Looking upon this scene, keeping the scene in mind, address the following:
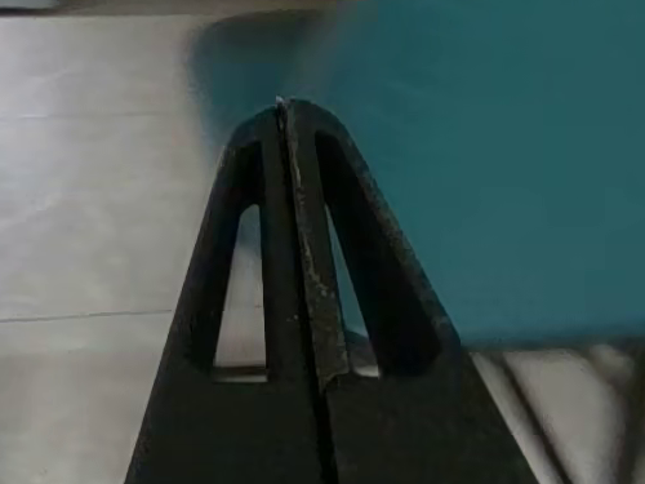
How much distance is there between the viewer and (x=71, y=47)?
77.51 inches

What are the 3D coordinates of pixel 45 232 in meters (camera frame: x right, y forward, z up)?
(-0.493, 1.437, 0.015)

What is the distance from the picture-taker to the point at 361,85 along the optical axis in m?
0.414

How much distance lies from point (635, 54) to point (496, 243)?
0.438ft

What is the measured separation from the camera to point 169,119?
1.782m

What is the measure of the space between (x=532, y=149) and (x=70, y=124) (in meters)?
1.458

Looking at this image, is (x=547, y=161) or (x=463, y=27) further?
(x=547, y=161)

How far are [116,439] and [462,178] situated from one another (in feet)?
2.731

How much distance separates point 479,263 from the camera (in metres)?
0.499

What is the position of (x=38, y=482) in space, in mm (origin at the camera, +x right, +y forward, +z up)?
(-367, 1065, -308)

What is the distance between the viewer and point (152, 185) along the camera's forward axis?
1.590 metres

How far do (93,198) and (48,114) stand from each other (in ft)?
1.063

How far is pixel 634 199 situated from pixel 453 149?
0.120 meters

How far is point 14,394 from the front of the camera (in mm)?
1161

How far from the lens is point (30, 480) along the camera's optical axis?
3.487 ft

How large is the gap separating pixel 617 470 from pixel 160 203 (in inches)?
38.42

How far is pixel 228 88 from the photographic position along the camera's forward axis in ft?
2.186

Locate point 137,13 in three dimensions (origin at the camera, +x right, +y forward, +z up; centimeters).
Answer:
(-50.0, 215.6, 61.6)

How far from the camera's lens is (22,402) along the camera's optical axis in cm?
115.6
